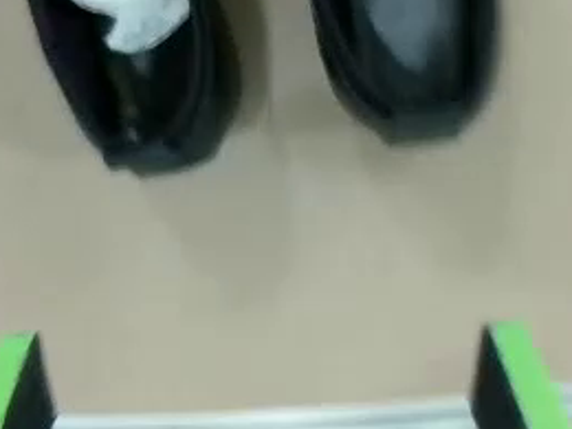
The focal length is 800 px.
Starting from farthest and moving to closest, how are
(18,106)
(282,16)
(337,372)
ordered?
(337,372) → (18,106) → (282,16)

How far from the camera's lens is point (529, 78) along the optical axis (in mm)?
357

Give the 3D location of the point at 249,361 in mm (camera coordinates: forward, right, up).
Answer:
(414, -18, -77)

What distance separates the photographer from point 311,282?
39.8 centimetres

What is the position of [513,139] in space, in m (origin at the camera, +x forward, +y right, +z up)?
(0.367, 0.108, 0.034)

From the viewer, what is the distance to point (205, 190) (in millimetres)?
387

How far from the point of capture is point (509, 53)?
1.164 feet

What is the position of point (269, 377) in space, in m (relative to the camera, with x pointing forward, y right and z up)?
(0.416, -0.008, -0.086)

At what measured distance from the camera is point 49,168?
39.2cm

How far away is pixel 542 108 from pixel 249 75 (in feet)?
0.456

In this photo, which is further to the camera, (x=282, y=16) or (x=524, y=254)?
(x=524, y=254)

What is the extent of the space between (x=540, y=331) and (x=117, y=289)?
0.716ft

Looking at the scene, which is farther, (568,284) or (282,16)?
(568,284)

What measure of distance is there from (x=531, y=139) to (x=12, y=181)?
0.851ft

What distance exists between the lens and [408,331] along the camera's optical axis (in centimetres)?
40.1

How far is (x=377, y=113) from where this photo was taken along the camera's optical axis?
28.9 cm

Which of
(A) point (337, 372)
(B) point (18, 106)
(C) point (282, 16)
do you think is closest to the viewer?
(C) point (282, 16)

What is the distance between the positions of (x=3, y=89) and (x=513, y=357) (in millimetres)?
323

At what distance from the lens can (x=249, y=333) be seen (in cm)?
40.9

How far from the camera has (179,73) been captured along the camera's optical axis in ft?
0.964

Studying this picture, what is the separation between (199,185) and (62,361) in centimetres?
13.1

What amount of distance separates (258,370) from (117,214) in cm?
10.9
